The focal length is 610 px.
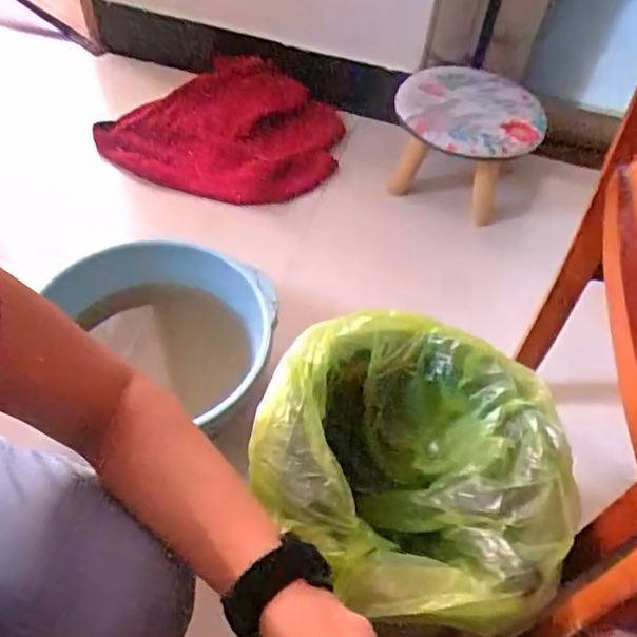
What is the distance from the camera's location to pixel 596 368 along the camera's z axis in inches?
35.02

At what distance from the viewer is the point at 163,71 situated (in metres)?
1.357

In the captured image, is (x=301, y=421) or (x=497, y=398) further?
(x=497, y=398)

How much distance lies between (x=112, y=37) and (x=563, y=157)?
1045 millimetres

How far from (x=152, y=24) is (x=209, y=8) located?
141 mm

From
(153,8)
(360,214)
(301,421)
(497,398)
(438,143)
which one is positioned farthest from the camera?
(153,8)

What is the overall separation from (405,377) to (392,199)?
0.681 m

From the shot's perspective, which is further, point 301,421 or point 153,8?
point 153,8

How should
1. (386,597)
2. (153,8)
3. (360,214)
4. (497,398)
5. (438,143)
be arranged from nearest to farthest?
(386,597) → (497,398) → (438,143) → (360,214) → (153,8)

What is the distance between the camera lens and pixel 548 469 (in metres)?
0.439

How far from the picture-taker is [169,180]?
1.135 metres

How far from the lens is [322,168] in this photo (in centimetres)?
116.0

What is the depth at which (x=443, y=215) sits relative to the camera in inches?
45.06

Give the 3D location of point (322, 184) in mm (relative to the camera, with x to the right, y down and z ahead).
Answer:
(7, -254, 1149)

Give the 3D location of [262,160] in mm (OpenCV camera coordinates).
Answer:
(-112, -313, 1204)

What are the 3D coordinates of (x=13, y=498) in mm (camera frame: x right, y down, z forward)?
(-192, 113, 382)

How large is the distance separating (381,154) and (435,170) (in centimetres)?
13.9

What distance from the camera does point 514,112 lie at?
1.014 meters

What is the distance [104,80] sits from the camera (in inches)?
51.12

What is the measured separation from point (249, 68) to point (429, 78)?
40.3 cm

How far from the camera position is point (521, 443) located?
0.483 metres

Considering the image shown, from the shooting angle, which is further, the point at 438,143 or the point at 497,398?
the point at 438,143

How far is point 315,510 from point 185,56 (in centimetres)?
128.9
